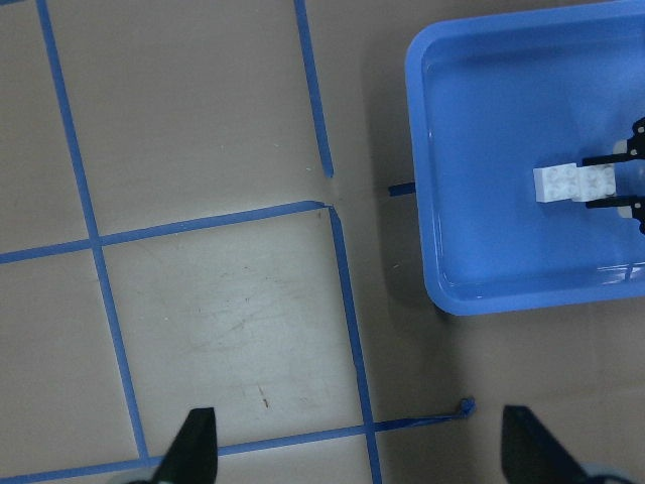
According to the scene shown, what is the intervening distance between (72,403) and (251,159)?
32.2 cm

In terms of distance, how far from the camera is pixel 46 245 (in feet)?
1.549

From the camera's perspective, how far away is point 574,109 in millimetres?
446

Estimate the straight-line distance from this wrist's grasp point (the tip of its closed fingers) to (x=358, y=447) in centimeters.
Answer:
37.1

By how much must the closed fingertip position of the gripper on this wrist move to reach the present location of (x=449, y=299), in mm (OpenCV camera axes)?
(104, -3, 280)

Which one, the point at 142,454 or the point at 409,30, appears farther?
the point at 142,454

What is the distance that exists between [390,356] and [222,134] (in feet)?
0.921

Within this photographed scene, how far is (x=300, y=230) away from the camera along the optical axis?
0.467 m

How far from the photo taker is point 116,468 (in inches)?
19.74

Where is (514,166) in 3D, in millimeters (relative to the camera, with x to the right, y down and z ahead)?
(183, -72, 454)

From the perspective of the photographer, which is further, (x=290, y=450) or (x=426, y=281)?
(x=290, y=450)

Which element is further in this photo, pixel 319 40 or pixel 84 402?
pixel 84 402

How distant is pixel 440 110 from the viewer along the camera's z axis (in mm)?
448

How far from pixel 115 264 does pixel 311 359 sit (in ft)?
0.730

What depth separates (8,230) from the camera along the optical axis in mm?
471

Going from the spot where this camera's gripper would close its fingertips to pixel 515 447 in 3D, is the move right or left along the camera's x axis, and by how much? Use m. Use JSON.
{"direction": "right", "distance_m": 0.043}

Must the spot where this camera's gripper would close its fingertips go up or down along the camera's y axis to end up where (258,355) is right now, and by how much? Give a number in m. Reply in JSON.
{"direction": "down", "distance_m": 0.060}

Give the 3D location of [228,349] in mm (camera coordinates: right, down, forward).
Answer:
(-102, 112, 483)

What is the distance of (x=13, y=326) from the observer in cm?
48.3

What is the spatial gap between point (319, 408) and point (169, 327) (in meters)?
0.178

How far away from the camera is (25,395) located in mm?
492

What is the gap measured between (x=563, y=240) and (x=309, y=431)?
32.5cm

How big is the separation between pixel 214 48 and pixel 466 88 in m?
0.244

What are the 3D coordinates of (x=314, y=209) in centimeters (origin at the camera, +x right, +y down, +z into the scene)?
(-1.2, -3.2, 46.4)

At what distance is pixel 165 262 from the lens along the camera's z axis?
0.473m
